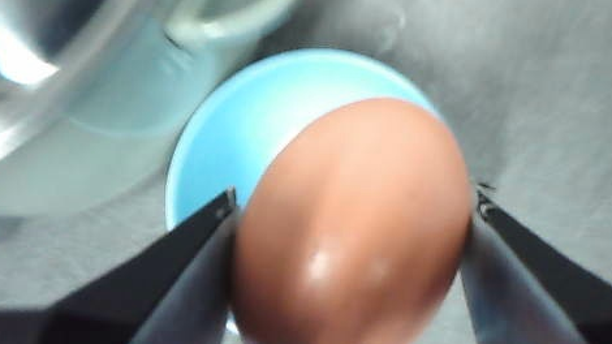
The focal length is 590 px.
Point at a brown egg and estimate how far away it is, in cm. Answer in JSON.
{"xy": [353, 233], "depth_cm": 9.6}
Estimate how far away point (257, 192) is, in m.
0.112
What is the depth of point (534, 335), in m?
0.090
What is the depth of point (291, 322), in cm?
9.4
